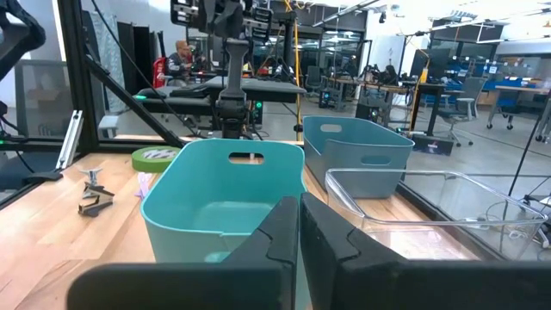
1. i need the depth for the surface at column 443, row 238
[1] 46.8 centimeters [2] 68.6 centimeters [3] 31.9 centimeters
[3]
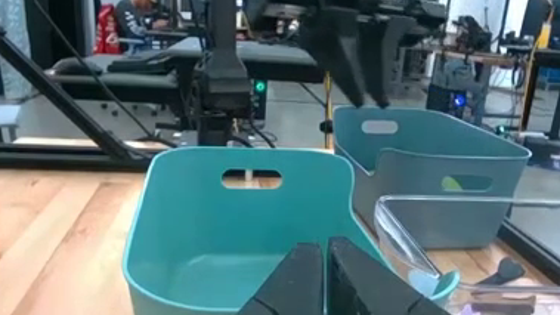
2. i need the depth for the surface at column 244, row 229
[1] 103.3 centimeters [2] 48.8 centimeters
[2]
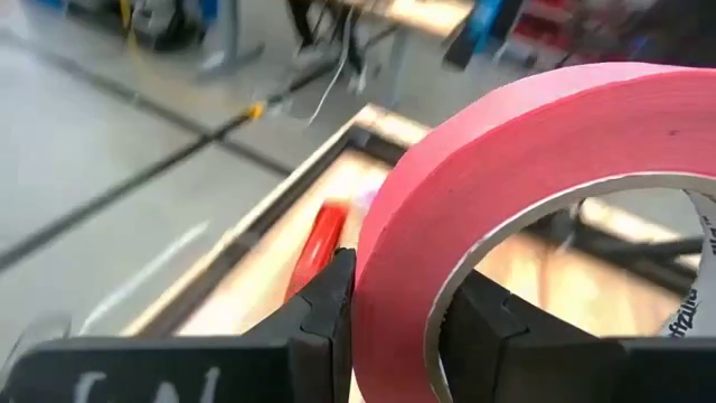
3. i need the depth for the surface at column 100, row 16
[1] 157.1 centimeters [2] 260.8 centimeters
[2]
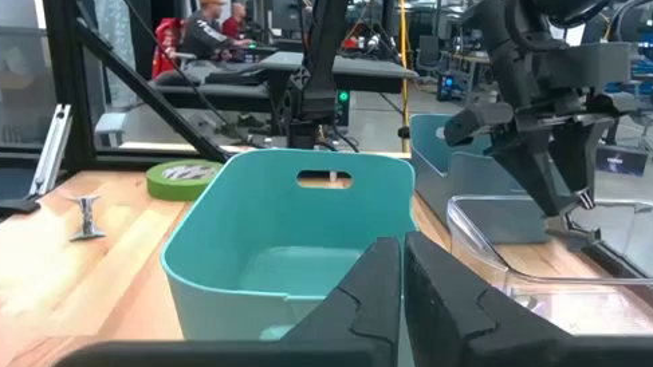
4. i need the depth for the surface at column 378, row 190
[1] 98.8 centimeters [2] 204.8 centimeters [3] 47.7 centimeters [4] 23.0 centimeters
[3]
